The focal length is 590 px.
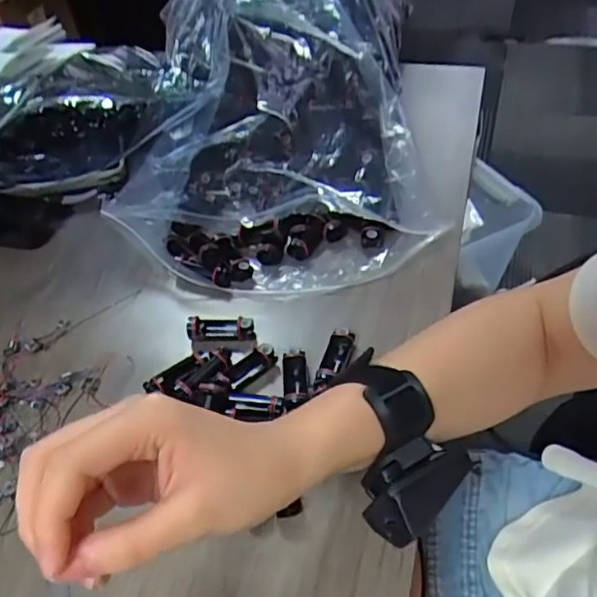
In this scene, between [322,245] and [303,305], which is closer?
[303,305]

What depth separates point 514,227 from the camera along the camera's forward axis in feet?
4.130

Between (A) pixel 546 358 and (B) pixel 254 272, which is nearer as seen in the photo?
(A) pixel 546 358

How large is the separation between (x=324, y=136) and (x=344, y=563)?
0.346 m

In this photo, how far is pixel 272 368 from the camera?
1.381ft

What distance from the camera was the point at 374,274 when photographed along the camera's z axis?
1.558ft

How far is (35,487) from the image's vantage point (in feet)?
0.678

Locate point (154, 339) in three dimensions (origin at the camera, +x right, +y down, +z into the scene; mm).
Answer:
(-112, 32, 454)

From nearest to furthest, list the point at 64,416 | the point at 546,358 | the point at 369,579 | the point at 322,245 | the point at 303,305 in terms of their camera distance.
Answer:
1. the point at 369,579
2. the point at 546,358
3. the point at 64,416
4. the point at 303,305
5. the point at 322,245

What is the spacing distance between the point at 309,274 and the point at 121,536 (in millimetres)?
299

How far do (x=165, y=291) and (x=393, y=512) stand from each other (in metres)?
0.277

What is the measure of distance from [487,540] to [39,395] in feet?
1.183

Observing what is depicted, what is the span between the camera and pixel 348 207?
46.7 cm

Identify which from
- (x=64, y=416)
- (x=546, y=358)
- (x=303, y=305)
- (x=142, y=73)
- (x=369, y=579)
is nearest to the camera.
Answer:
(x=369, y=579)

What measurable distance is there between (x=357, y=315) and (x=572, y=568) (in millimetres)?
232

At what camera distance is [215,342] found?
1.432 feet

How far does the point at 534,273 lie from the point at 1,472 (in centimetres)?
160.3

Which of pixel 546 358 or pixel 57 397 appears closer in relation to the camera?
pixel 546 358

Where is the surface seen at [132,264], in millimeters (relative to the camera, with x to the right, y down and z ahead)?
(-139, -28, 491)

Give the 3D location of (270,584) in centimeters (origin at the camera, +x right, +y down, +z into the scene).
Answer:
(-1.5, 15.9, 31.5)

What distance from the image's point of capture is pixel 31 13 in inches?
77.27

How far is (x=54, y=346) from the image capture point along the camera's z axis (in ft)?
1.474

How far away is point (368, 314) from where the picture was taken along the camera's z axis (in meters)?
0.464
